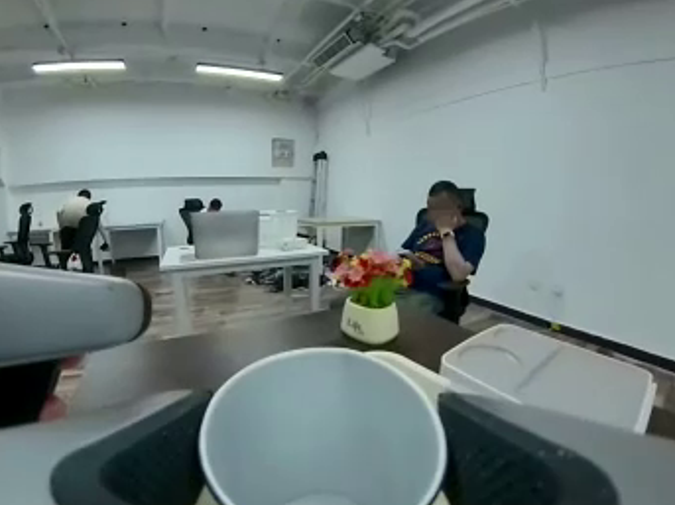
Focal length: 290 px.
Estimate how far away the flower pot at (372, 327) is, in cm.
60.5
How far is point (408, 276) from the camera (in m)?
0.577
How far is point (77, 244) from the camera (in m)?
2.365
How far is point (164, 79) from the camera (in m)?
3.960
